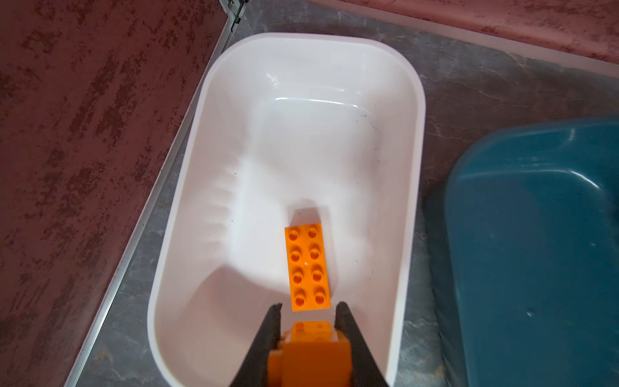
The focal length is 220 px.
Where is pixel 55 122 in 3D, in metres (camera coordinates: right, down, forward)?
(-0.211, -0.054, 0.182)

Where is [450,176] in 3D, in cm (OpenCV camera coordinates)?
(8.7, -0.9, 13.3)

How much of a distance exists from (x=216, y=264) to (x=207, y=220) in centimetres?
4.4

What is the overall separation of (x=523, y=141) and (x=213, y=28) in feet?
1.19

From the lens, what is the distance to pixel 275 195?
0.21 metres

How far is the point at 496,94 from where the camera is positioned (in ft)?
0.67

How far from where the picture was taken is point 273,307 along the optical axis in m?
0.09

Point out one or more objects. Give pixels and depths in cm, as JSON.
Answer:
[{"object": "studded orange brick", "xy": [311, 355], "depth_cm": 6.3}, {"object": "glossy white tub", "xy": [417, 110], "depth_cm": 14.3}]

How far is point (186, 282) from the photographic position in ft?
0.57

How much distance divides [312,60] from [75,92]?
205mm

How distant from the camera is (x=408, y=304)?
186 mm

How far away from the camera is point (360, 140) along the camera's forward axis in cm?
21.0

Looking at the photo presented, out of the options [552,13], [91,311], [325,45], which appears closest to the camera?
[325,45]

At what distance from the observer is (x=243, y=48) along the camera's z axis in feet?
0.56

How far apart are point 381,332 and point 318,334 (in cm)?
8.8

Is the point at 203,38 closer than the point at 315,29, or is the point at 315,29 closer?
the point at 315,29

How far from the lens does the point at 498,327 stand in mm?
173

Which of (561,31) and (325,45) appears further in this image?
(561,31)
